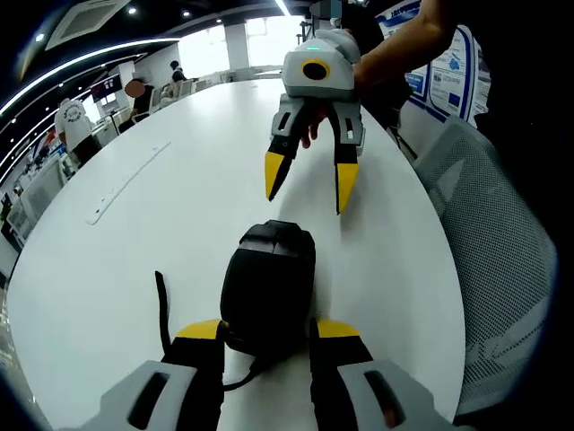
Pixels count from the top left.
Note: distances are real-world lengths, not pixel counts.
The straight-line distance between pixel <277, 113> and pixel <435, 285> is 26.6 centimeters.
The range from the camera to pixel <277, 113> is 18.9 centimeters.
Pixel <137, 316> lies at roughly 14.5 centimeters from the camera.
